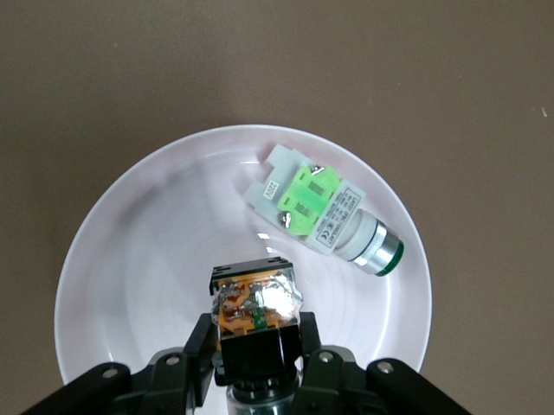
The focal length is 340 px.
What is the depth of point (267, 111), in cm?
17.9
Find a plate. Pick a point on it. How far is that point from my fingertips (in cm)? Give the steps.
Where the fingertips would meet: at (256, 330), depth ≈ 16.4 cm
Plate: at (174, 220), depth ≈ 16.6 cm
Ahead = object depth - fingertip depth = 16.6 - 16.4 = 0.2 cm
Right of the fingertips ≈ -4.1 cm
Down from the fingertips ≈ -5.4 cm
Total distance = √(ahead² + right² + down²) = √(0.2² + (-4.1)² + (-5.4)²) = 6.8 cm
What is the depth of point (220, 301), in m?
0.13
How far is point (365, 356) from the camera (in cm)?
18.4
